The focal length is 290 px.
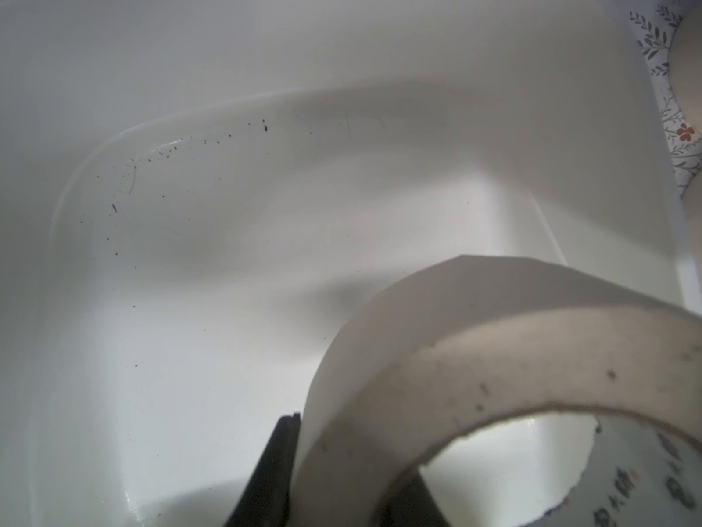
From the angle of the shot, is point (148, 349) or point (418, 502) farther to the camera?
point (148, 349)

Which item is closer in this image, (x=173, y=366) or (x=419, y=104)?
(x=173, y=366)

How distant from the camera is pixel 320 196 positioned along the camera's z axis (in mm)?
201

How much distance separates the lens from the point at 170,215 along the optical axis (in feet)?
0.609

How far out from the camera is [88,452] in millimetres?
176

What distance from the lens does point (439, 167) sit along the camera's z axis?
21.5cm

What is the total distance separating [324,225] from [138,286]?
0.415 ft

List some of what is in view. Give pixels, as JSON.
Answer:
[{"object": "storage box", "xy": [230, 69]}]

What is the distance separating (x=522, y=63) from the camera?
167 mm

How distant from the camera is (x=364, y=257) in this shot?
206 millimetres

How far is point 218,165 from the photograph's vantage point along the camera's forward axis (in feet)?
0.625

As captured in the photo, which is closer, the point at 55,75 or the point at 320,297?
the point at 55,75

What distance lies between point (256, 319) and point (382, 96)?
0.164 m

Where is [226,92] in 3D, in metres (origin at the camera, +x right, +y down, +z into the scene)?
(-0.076, -0.097, 0.175)

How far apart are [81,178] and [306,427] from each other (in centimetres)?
20.4

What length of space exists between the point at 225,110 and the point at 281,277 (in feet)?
0.354

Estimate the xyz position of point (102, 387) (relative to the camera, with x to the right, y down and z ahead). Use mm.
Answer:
(-159, 74, 178)

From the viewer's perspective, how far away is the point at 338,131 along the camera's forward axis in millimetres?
203
